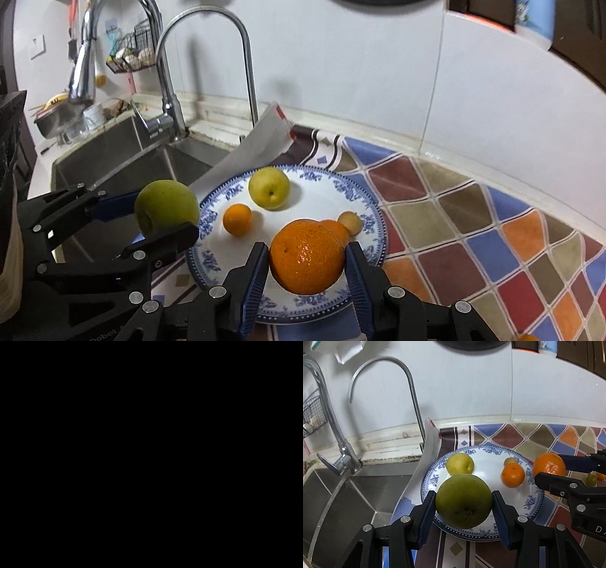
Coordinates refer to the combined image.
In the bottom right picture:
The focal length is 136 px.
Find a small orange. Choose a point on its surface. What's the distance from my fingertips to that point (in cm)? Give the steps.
Where the fingertips would meet: at (463, 494), depth ≈ 13.1 cm
Small orange: at (512, 475), depth ≈ 20.9 cm
Ahead = object depth - fingertip depth = 20.9 - 13.1 = 7.8 cm
Right of the fingertips ≈ 8.1 cm
Down from the fingertips ≈ -0.9 cm
Distance = √(ahead² + right² + down²) = √(7.8² + 8.1² + (-0.9)²) = 11.3 cm
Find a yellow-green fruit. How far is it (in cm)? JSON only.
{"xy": [459, 463], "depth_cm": 22.8}
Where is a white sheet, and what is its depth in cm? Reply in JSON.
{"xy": [429, 450], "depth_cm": 27.6}
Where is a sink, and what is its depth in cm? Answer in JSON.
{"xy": [354, 496], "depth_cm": 25.7}
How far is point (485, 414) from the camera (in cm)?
34.6
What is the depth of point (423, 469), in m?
0.248
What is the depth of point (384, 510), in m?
0.229
